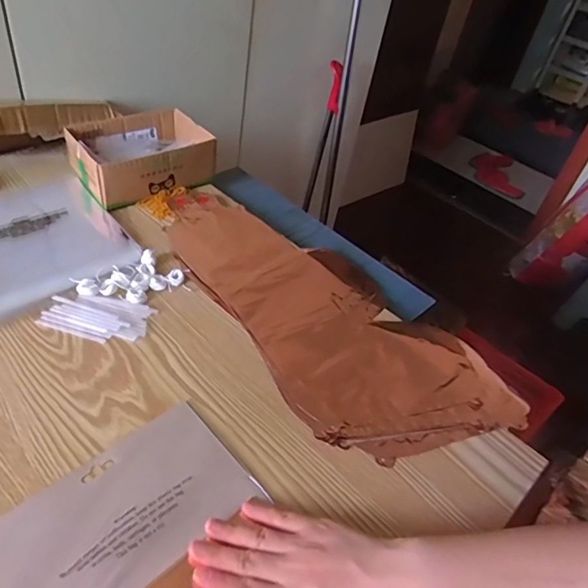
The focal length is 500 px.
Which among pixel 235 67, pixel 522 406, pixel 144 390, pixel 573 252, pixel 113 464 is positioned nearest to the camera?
pixel 113 464

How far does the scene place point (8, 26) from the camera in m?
0.67

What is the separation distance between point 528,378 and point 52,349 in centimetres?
79.4

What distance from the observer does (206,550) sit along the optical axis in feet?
1.23

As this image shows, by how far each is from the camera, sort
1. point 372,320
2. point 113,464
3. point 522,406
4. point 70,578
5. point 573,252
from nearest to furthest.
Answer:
point 70,578, point 113,464, point 522,406, point 372,320, point 573,252

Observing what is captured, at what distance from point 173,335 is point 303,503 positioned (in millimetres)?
218

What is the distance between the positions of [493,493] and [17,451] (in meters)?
0.42

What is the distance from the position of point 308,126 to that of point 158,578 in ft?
3.71

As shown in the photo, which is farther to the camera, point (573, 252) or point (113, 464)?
point (573, 252)

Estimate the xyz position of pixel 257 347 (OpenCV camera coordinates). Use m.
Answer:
(-0.041, 0.057, 0.541)

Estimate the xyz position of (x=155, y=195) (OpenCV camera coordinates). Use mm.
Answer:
(-201, -142, 700)

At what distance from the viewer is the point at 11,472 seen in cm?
40.2

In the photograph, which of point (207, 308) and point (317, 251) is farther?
point (317, 251)

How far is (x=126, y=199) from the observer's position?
0.68 metres

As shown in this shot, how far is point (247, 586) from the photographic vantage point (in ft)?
1.18

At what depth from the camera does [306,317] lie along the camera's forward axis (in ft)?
1.88

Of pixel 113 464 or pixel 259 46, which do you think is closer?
pixel 113 464

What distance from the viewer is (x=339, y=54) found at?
3.885 feet

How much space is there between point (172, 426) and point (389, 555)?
209 mm

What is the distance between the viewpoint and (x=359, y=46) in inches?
61.82

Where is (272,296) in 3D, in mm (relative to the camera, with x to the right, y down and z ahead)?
(-27, 3, 582)

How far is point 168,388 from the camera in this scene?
486 mm

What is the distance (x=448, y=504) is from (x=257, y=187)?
1.732 feet
